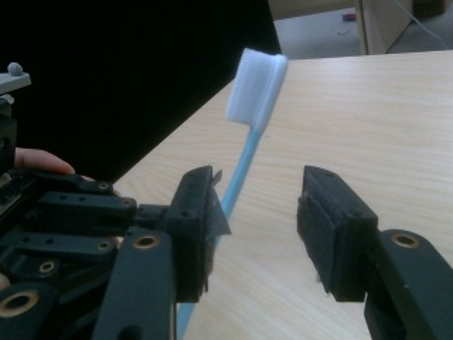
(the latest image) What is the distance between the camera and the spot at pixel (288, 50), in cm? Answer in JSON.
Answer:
{"result_cm": 234.9}
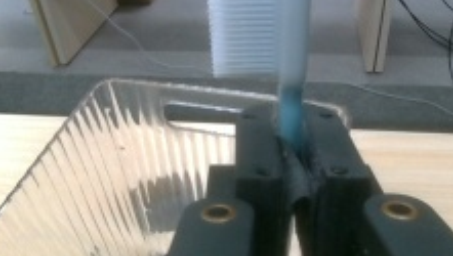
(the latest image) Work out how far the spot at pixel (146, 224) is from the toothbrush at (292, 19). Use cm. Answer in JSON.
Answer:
{"result_cm": 17.8}
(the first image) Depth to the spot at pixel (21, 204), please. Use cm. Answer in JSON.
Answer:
{"result_cm": 15.1}
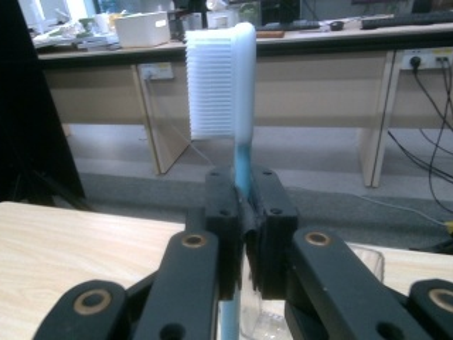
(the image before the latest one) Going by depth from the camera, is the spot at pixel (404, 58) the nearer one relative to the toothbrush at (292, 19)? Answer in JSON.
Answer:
{"result": false}
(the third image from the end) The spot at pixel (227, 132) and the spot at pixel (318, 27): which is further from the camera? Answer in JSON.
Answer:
{"result": "spot at pixel (318, 27)"}
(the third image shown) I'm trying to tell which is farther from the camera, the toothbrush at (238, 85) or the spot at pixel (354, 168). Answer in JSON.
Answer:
{"result": "spot at pixel (354, 168)"}
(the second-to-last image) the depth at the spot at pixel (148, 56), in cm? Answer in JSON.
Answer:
{"result_cm": 181.2}
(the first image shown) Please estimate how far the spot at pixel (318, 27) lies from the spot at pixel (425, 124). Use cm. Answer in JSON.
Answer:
{"result_cm": 245.0}
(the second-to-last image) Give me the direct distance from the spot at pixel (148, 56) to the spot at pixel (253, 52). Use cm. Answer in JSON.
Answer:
{"result_cm": 177.1}
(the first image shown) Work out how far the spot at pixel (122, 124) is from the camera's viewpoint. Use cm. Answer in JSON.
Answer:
{"result_cm": 108.7}
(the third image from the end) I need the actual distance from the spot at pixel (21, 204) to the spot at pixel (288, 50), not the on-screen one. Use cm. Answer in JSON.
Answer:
{"result_cm": 245.6}
